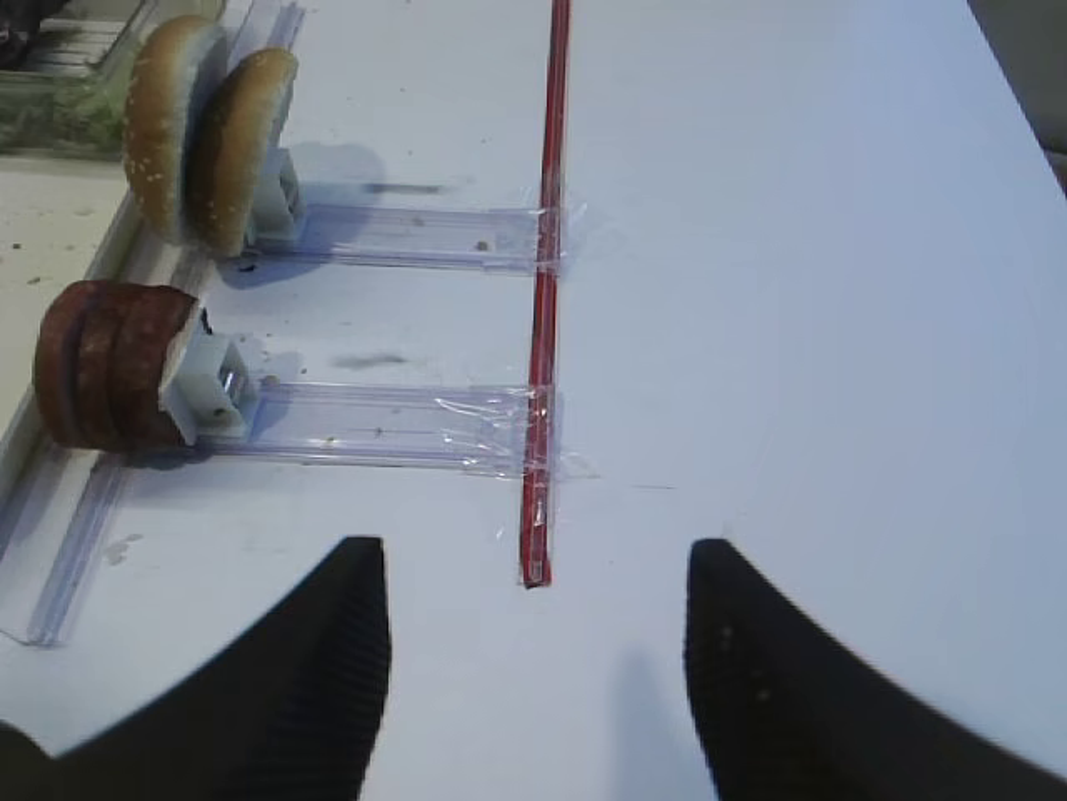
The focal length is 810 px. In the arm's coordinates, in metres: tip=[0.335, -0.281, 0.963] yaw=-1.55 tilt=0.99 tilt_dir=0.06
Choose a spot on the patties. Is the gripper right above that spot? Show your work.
Patties: pixel (109, 362)
Where the gripper would land: (564, 790)
Offset right in the image: about -0.152 m
Offset up in the image: about 0.124 m
Image right, in the arm's axes = (cos(yaw), sin(yaw)) = (cos(-1.55), sin(-1.55)) = (0.021, -1.000)
Image up, in the arm's axes = (-sin(yaw), cos(yaw)) = (1.000, 0.021)
Move = offset right * image right + offset up * image up = -0.152 * (0.021, -1.000) + 0.124 * (1.000, 0.021) = (0.121, 0.155) m
Target = tip + move = (0.335, -0.281) + (0.121, 0.155) = (0.456, -0.126) m
Distance to move = sqrt(0.121^2 + 0.155^2) = 0.197 m
Lined up (within 0.02 m)? 0.197 >= 0.02, so no
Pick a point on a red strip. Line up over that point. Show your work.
Red strip: pixel (544, 252)
Where the gripper would land: (564, 790)
Offset right in the image: about -0.005 m
Offset up in the image: about 0.235 m
Image right, in the arm's axes = (cos(yaw), sin(yaw)) = (cos(-1.55), sin(-1.55)) = (0.021, -1.000)
Image up, in the arm's axes = (-sin(yaw), cos(yaw)) = (1.000, 0.021)
Move = offset right * image right + offset up * image up = -0.005 * (0.021, -1.000) + 0.235 * (1.000, 0.021) = (0.235, 0.010) m
Target = tip + move = (0.335, -0.281) + (0.235, 0.010) = (0.570, -0.271) m
Distance to move = sqrt(0.235^2 + 0.010^2) = 0.235 m
Lined up already (within 0.02 m)? 0.235 >= 0.02, so no
